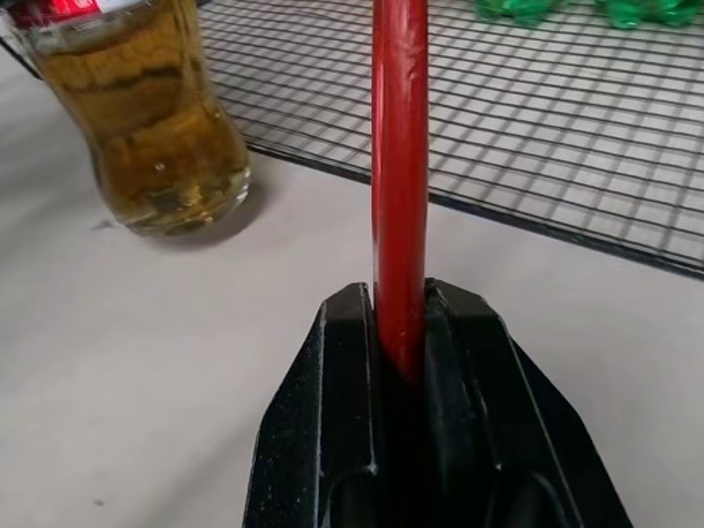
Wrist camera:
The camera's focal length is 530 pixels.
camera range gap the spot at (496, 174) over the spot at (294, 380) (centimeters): 14
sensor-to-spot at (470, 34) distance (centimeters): 31
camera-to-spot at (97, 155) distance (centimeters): 19
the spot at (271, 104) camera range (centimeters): 27
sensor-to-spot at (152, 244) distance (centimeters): 21
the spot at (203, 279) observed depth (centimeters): 19
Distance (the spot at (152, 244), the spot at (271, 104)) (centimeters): 11
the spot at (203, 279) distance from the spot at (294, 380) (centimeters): 13
